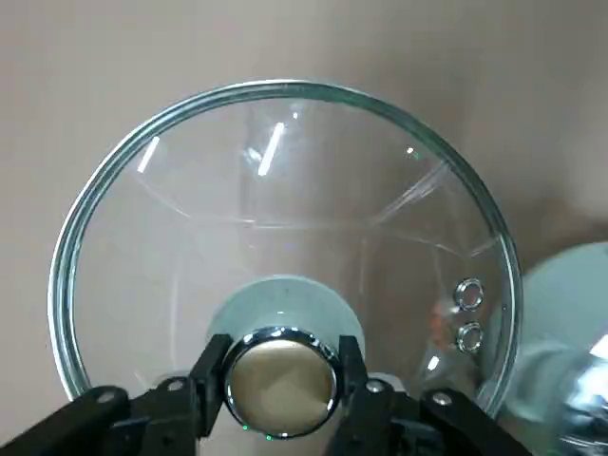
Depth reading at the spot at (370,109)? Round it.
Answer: 8 inches.
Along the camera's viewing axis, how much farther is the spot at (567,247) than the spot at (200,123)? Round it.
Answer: 4 inches.
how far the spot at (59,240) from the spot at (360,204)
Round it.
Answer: 11 inches.
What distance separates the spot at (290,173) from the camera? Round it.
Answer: 15 inches.
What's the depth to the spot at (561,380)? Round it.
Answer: 12 inches.
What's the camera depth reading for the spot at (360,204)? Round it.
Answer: 15 inches.
